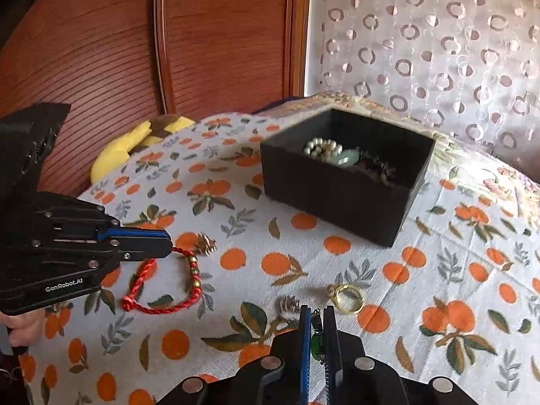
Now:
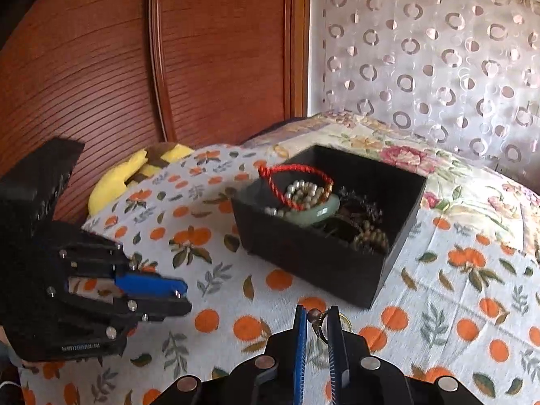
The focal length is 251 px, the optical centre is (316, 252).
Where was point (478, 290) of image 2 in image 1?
[484, 241]
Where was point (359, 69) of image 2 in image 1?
[357, 52]
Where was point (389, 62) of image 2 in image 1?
[388, 46]
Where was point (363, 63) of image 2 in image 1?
[362, 47]
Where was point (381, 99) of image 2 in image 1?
[379, 82]
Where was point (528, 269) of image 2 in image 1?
[526, 230]
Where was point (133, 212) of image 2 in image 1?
[145, 171]
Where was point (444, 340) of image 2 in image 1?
[459, 279]
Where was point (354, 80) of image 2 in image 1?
[352, 63]
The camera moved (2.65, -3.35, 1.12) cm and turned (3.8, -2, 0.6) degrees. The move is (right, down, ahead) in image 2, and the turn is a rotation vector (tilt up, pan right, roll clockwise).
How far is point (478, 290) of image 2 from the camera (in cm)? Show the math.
In image 1: (484, 241)
Lens distortion: too large to triangulate
Estimated depth ≈ 18.9 cm
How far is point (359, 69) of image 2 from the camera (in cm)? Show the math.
In image 1: (357, 52)
Lens distortion: too large to triangulate
Estimated depth ≈ 163.1 cm
